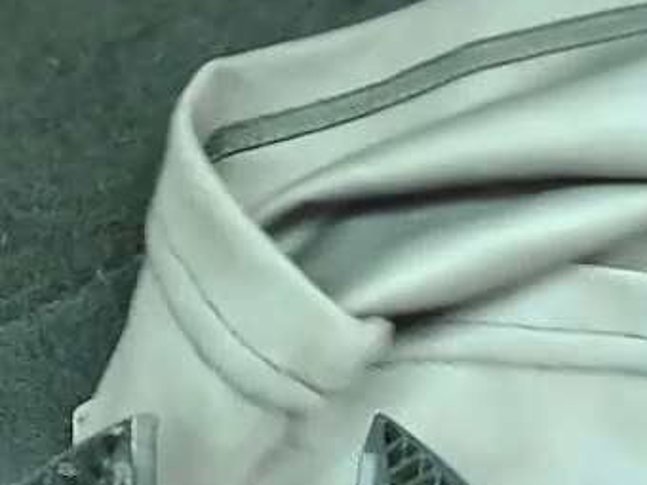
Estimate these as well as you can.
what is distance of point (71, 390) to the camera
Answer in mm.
196 millimeters
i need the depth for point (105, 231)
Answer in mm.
191 millimeters
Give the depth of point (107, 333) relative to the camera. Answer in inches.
7.7 inches
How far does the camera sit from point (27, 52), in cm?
18.5 centimeters
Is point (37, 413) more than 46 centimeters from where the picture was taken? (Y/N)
N
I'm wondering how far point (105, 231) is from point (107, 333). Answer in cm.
2.4 centimeters
